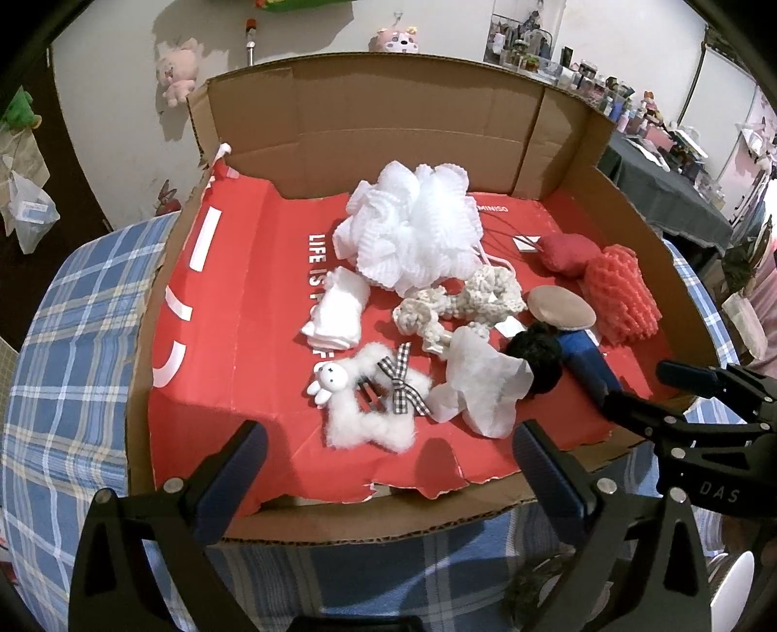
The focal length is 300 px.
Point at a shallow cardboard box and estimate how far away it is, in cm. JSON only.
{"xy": [389, 122], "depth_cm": 19.9}
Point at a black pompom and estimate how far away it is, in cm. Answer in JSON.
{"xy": [537, 355], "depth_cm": 15.3}
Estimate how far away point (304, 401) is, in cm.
15.9
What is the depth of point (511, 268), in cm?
22.2
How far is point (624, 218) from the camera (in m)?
0.20
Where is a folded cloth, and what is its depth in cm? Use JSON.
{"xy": [338, 316], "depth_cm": 16.8}
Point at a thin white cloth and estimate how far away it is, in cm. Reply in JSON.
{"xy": [479, 384], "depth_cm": 14.5}
